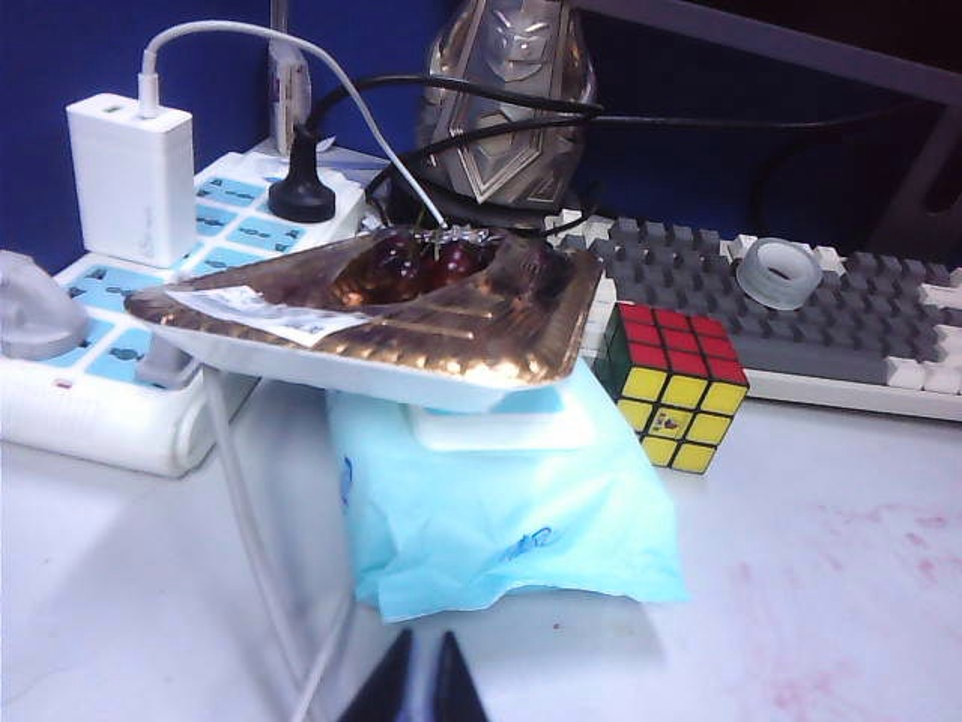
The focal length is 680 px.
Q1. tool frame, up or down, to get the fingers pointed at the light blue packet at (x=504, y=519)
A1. Down

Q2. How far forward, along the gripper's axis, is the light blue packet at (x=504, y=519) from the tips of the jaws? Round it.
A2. ~11 centimeters

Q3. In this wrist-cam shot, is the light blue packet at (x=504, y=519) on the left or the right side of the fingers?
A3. Right

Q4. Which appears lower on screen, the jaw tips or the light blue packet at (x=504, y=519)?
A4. The jaw tips

